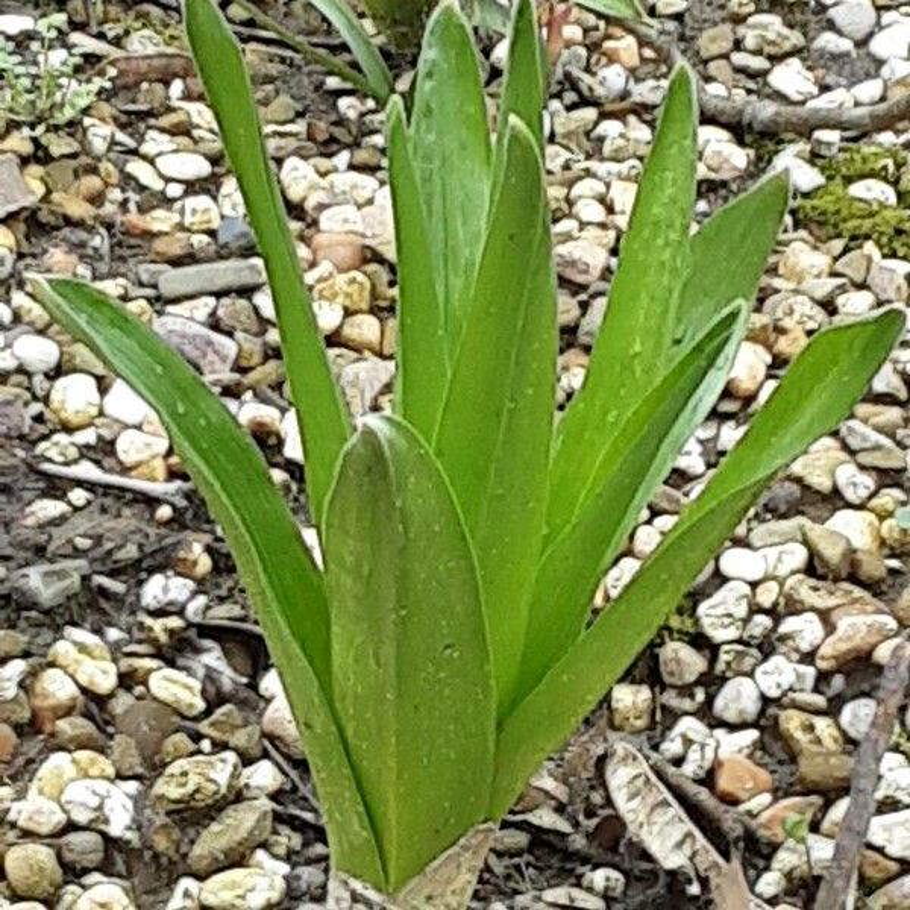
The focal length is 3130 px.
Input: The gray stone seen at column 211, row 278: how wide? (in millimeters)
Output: 9 mm
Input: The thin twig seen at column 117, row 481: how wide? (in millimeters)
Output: 3 mm
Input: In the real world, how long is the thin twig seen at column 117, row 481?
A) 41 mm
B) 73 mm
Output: A
